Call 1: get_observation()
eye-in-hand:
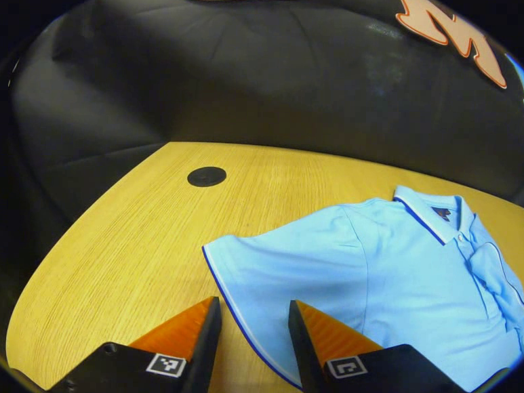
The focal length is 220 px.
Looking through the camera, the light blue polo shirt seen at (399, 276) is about 16.6 cm away.
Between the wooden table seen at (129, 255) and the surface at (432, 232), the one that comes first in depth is the wooden table seen at (129, 255).
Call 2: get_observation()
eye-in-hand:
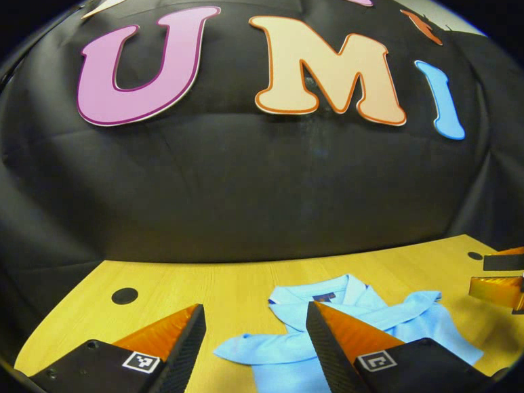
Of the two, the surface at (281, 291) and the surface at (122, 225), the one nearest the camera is the surface at (281, 291).
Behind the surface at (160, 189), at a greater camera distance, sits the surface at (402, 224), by 9.1 cm.
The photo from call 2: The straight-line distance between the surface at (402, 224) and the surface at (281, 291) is 36.4 cm.
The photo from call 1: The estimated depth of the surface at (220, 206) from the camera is 24.6 cm.
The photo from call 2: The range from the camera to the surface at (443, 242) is 47.2 cm.
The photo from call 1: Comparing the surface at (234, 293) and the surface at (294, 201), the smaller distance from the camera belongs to the surface at (234, 293).
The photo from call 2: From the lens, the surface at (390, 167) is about 41.1 cm away.
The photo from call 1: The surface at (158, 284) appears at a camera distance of 15.1 cm.
